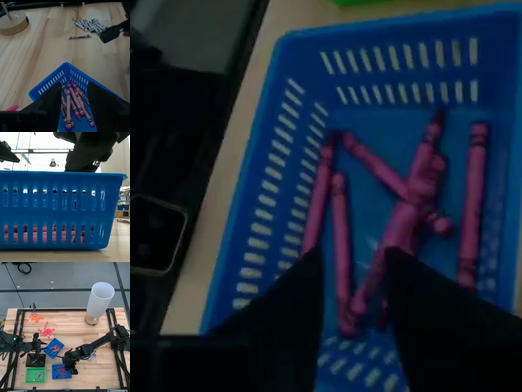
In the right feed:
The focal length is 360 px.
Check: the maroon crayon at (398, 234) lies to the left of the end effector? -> Nope.
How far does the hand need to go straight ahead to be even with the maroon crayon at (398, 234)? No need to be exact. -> 0.06 m.
